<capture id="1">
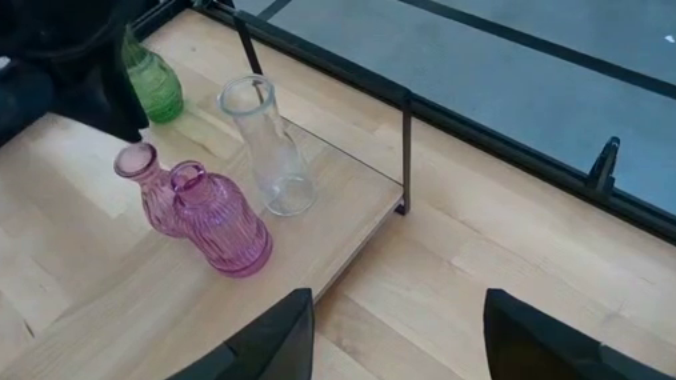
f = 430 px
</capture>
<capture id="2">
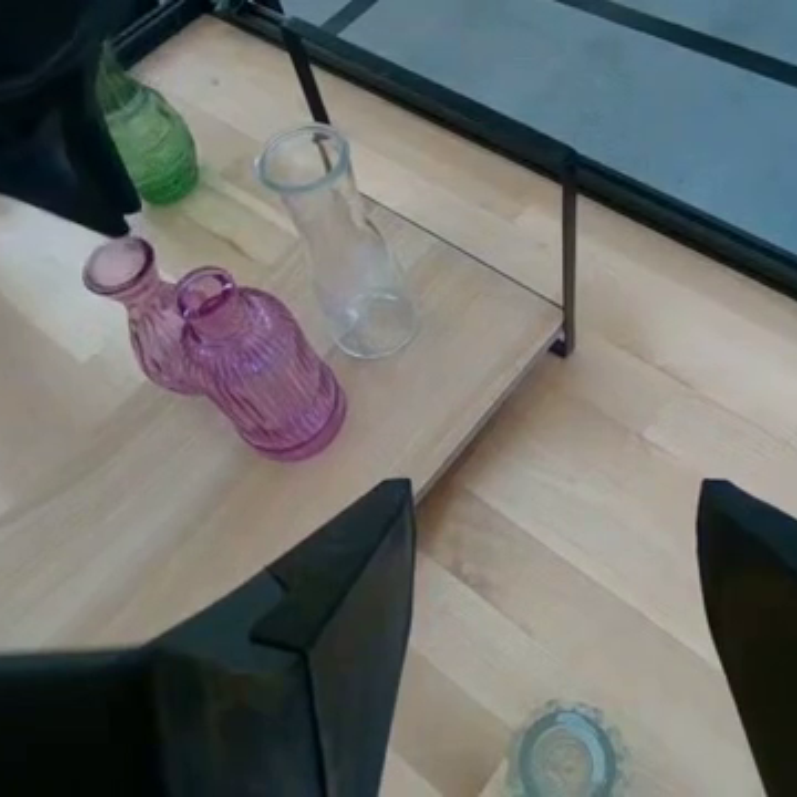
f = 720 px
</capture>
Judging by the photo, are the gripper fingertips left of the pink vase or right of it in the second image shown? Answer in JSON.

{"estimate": "right"}

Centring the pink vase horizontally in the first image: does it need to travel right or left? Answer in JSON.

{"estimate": "right"}

